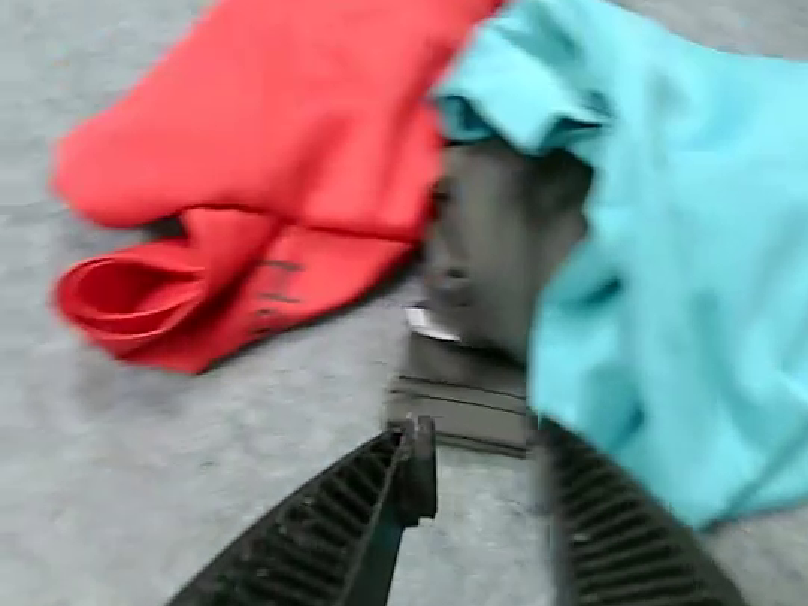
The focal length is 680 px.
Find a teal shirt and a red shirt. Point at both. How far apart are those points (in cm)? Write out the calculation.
Teal shirt: pixel (689, 350), depth ~ 23.1 cm
Red shirt: pixel (280, 132), depth ~ 24.8 cm
Offset across the image ~ 16.3 cm
Depth offset = 24.8 - 23.1 = 1.7 cm
Straight-line distance = sqrt(offset across the image**2 + depth offset**2) = sqrt(16.3**2 + 1.7**2) = 16.4 cm
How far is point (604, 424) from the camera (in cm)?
22.9
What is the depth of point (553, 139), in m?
0.237
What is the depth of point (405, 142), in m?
0.257
